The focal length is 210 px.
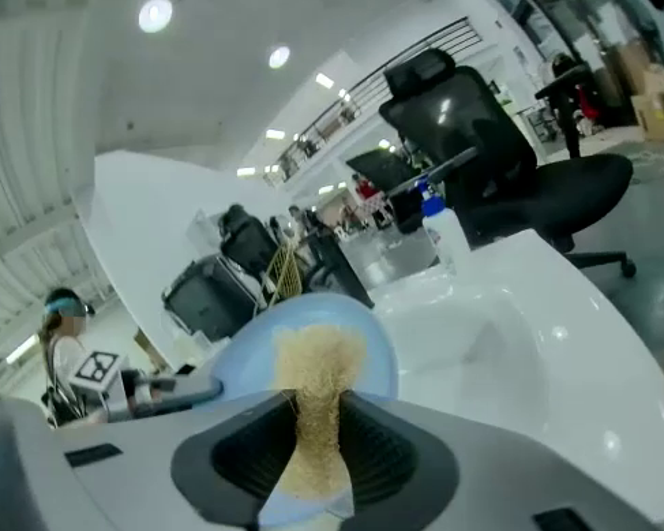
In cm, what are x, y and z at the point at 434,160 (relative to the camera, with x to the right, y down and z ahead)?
(40.2, -42.0, 74.1)

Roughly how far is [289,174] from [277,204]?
255.8 cm

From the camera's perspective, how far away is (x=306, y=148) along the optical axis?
6.07 m

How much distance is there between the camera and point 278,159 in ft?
21.59

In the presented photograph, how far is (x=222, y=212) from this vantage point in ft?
10.76

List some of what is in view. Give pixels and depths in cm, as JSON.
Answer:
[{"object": "plate", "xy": [248, 354], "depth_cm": 25.5}, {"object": "sponge", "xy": [319, 386], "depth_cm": 9.6}]

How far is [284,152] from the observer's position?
6421 mm

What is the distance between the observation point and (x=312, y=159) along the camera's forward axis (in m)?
5.89

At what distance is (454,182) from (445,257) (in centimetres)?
59.3

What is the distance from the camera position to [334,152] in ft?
18.36

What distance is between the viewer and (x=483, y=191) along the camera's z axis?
716mm

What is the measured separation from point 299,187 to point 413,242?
5.24 metres

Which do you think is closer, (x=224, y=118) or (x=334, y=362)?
(x=334, y=362)

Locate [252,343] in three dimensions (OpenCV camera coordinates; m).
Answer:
(-0.111, 0.107, 0.262)

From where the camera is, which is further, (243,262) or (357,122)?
(357,122)

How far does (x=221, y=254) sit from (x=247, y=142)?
6426 millimetres

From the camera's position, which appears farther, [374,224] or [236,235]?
[374,224]

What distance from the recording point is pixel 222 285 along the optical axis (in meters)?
1.48
